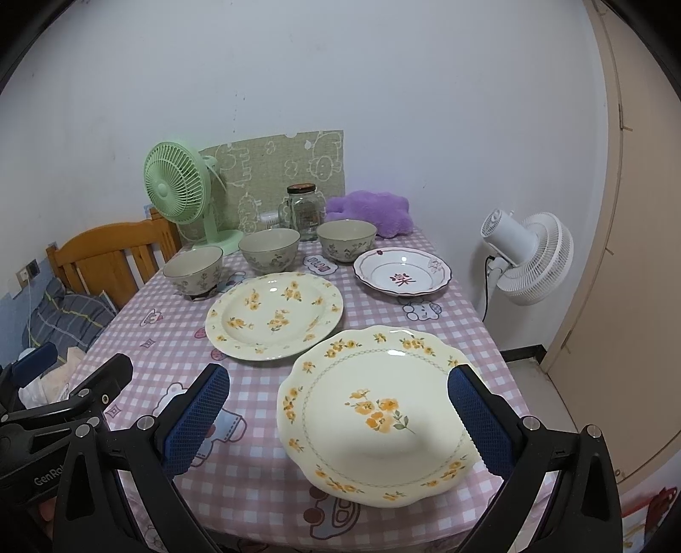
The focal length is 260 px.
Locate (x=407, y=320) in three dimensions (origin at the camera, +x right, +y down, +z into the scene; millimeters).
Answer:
(105, 44, 386)

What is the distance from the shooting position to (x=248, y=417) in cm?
25.7

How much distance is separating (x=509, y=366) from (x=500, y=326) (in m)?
0.305

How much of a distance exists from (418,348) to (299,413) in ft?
0.523

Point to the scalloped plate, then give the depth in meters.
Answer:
(379,413), 0.253 meters

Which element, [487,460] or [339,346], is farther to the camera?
[339,346]

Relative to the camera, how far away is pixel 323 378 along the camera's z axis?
11.27 inches

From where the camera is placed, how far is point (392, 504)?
5.80 inches

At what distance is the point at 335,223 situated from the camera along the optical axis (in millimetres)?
573

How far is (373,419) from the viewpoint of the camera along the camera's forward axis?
24.7cm

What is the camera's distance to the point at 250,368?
320 mm

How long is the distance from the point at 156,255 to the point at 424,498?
39.75 inches

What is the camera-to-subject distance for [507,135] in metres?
0.580

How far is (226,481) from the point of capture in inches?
7.47

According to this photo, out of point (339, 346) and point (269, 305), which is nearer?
point (339, 346)

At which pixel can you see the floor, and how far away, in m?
[528,374], 1.049 m

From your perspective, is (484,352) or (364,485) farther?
(484,352)

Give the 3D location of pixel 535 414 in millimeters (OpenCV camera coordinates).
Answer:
(916, 568, 860)

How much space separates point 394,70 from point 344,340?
69.4 centimetres
